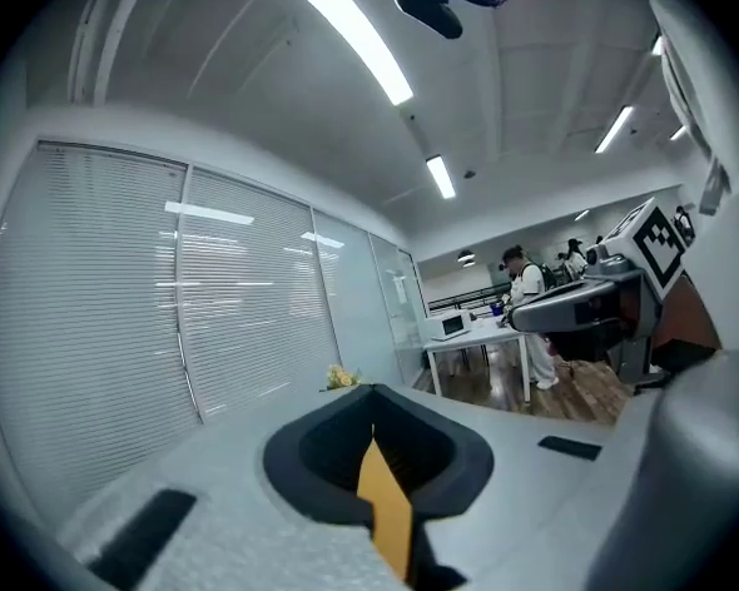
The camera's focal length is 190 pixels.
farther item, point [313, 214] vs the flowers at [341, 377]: point [313, 214]
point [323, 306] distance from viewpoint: 1.57m
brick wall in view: nope
